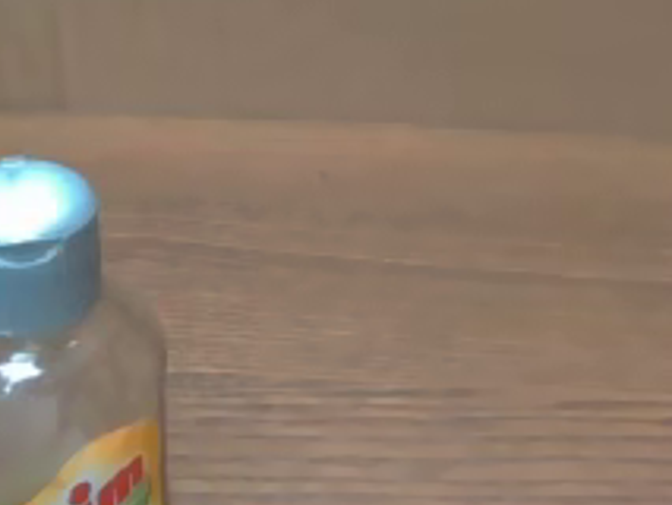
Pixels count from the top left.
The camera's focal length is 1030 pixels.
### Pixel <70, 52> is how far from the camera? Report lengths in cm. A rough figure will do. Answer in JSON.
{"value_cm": 61}

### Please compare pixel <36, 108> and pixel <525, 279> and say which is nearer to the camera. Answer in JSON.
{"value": "pixel <525, 279>"}

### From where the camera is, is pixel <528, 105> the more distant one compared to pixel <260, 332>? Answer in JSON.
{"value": true}

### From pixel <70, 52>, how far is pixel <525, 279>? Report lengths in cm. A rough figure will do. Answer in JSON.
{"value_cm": 31}

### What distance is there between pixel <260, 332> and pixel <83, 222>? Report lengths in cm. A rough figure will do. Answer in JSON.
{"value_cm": 25}

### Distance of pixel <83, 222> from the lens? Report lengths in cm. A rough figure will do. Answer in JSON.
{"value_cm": 19}

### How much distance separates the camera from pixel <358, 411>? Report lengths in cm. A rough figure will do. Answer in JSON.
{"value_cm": 40}

